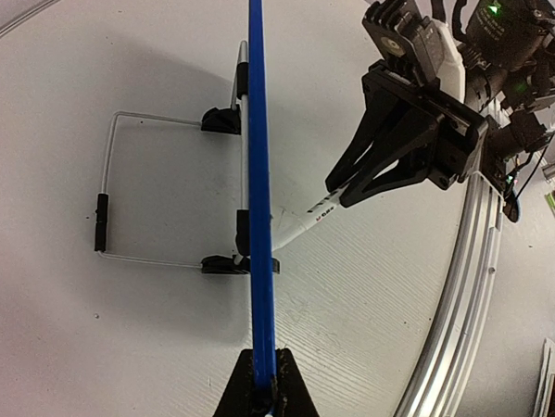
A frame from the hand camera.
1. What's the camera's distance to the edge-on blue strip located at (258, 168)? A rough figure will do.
The distance from the camera to the edge-on blue strip located at (258, 168) is 0.09 metres.
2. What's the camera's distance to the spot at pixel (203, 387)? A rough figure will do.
The distance from the camera to the spot at pixel (203, 387) is 0.25 metres.
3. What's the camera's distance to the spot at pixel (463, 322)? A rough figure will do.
The distance from the camera to the spot at pixel (463, 322) is 0.37 metres.
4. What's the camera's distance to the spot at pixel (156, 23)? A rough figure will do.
The distance from the camera to the spot at pixel (156, 23) is 0.37 metres.
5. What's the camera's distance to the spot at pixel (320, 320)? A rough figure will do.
The distance from the camera to the spot at pixel (320, 320) is 0.31 metres.
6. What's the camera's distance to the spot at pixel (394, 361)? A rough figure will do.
The distance from the camera to the spot at pixel (394, 361) is 0.33 metres.
